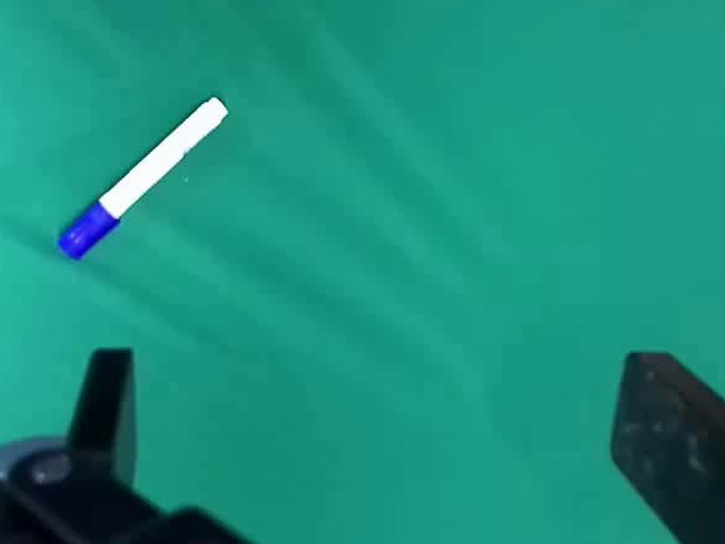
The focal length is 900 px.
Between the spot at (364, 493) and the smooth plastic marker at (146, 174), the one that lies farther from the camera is the spot at (364, 493).
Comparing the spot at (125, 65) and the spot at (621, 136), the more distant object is the spot at (621, 136).
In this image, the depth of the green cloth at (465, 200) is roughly 0.640 meters.
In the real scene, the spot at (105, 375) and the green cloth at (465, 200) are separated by 0.517 meters, point to point.
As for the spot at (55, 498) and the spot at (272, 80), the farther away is the spot at (272, 80).
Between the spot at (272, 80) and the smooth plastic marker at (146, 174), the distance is 0.099 meters.
